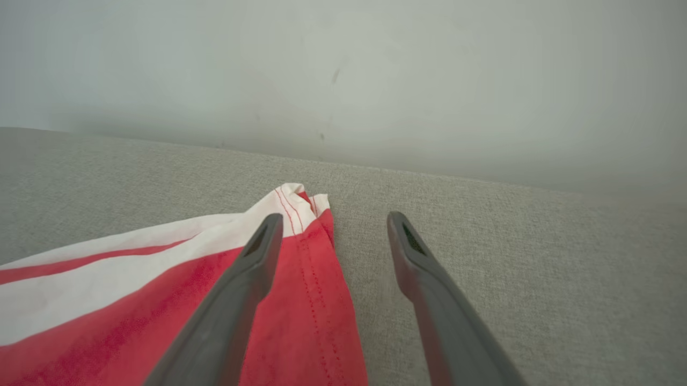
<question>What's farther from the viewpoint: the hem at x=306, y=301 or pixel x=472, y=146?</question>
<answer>Between the hem at x=306, y=301 and pixel x=472, y=146, the greater distance from the camera belongs to pixel x=472, y=146.</answer>
